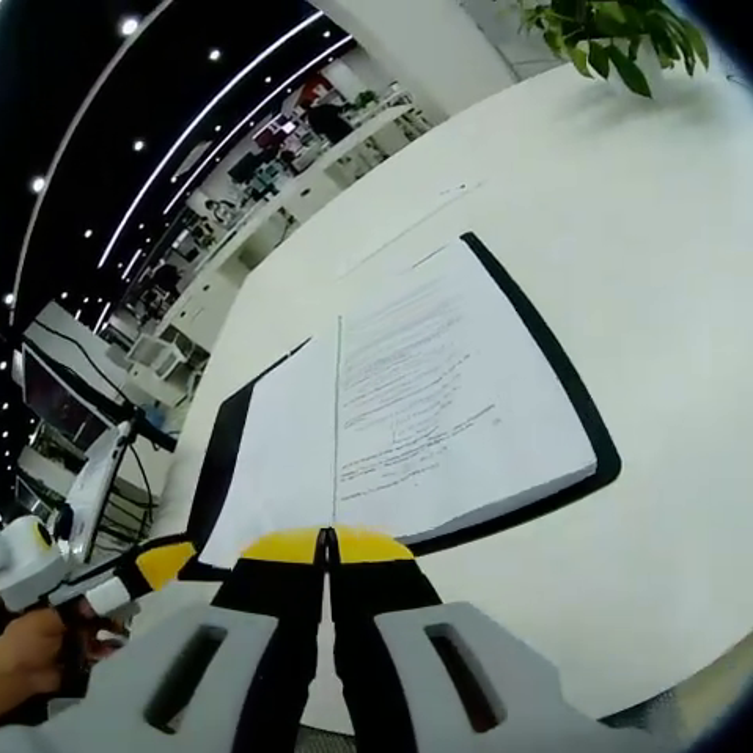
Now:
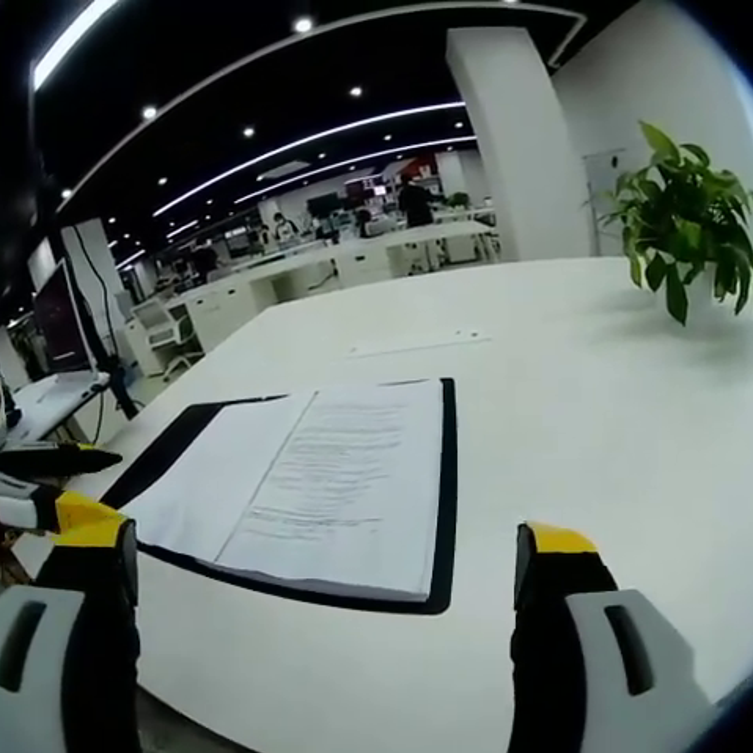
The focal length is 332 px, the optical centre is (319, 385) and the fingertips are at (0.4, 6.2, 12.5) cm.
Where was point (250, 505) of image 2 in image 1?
[338, 467]
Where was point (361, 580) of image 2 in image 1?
[515, 486]
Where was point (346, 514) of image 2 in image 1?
[452, 420]
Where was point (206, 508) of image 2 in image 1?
[292, 496]
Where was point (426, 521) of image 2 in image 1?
[547, 377]
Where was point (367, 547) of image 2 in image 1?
[498, 444]
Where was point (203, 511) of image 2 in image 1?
[290, 501]
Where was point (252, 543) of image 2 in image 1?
[363, 507]
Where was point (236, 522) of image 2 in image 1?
[332, 495]
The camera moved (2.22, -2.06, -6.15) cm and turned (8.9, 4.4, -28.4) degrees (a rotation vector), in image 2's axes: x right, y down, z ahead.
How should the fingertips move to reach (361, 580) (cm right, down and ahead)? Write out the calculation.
Same point in image 1: (515, 486)
Lens distortion: too large to triangulate
Depth ≈ 20.8 cm
Right of the camera ≈ 3.0 cm
Down from the camera ≈ 14.0 cm
Offset = (right, down, depth) − fingertips = (3.0, 14.0, 20.8) − (0.4, 6.2, 12.5) = (2.6, 7.8, 8.3) cm
Would the fingertips close on that exact spot? no
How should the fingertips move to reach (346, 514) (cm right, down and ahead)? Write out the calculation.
Same point in image 1: (452, 420)
Lens distortion: too large to triangulate
Depth ≈ 27.2 cm
Right of the camera ≈ 2.3 cm
Down from the camera ≈ 11.2 cm
Offset = (right, down, depth) − fingertips = (2.3, 11.2, 27.2) − (0.4, 6.2, 12.5) = (1.9, 5.0, 14.7) cm
Would the fingertips close on that exact spot? no
